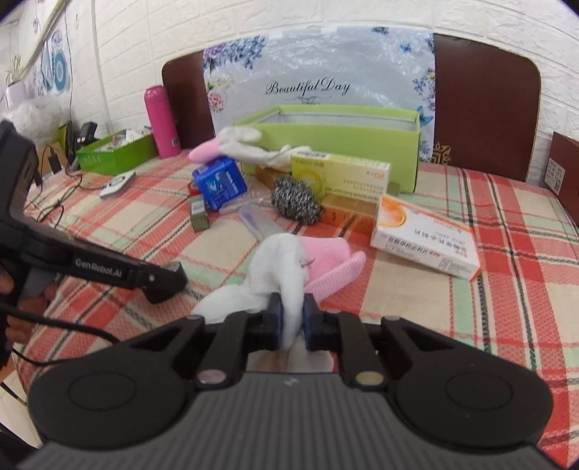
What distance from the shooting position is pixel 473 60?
0.978ft

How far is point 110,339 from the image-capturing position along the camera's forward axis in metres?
0.19

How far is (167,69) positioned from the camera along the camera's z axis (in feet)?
1.82

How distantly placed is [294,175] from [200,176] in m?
0.12

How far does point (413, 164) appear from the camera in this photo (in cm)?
30.9

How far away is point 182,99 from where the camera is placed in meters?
0.58

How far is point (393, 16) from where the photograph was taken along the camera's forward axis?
1.076 feet

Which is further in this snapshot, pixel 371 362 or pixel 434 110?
pixel 434 110

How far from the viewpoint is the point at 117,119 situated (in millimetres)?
753

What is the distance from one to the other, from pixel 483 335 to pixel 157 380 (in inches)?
8.79

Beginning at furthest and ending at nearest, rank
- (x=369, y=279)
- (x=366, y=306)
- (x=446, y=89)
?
(x=446, y=89)
(x=369, y=279)
(x=366, y=306)

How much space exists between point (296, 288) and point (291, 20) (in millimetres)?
519

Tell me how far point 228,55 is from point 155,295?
504 millimetres

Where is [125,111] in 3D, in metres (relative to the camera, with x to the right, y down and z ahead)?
(-0.554, -0.412, 0.716)

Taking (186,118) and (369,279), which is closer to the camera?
(369,279)

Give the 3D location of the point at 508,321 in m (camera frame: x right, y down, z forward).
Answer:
(0.189, 0.075, 0.166)

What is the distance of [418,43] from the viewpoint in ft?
1.07

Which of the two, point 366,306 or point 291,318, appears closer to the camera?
point 291,318

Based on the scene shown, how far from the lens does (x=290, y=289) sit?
12.6cm

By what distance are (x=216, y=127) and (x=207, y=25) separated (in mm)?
261

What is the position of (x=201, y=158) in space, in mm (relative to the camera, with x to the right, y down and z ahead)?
(-121, -104, 346)

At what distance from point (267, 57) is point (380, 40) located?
219 mm

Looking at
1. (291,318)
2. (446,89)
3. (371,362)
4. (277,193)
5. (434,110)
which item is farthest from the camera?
(434,110)
